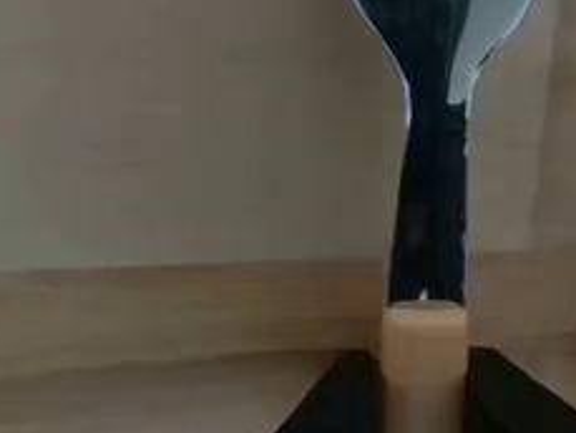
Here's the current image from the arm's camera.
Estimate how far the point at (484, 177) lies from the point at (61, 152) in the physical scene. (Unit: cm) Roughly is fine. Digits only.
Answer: 5
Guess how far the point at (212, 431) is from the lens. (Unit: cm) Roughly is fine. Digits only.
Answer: 11
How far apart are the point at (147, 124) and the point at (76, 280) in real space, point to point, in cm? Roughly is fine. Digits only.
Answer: 2
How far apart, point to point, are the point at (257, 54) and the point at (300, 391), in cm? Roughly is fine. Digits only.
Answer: 5
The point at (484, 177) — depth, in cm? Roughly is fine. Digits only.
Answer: 10
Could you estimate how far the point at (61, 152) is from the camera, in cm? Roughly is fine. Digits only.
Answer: 10
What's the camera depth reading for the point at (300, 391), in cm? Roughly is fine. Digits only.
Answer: 11
